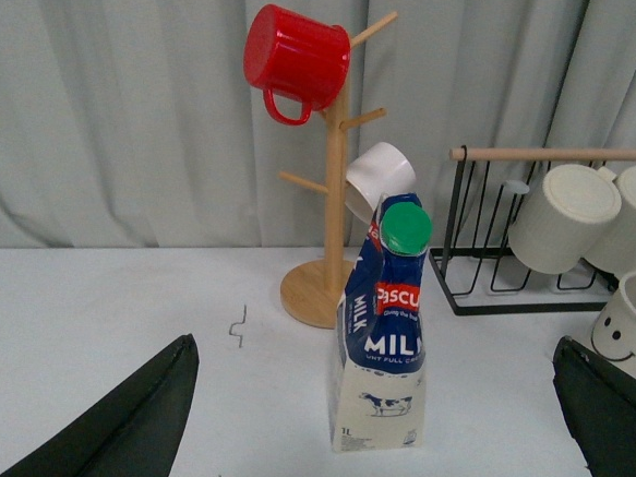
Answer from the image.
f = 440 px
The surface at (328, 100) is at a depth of 38.3 cm.
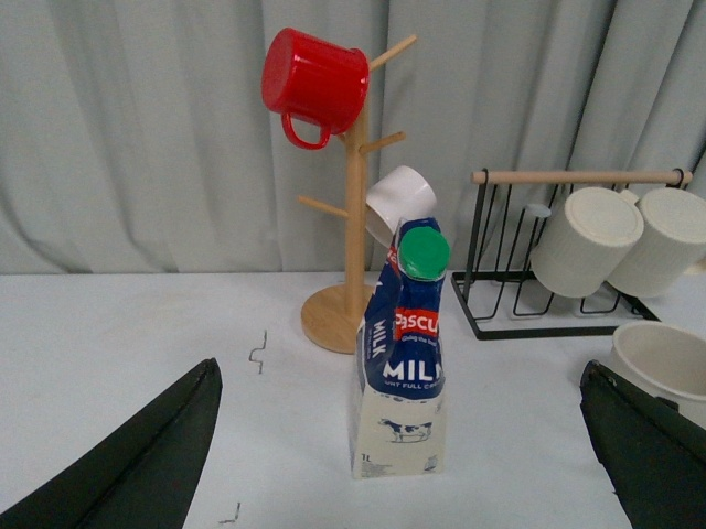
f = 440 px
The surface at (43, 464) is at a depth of 36.5 cm.
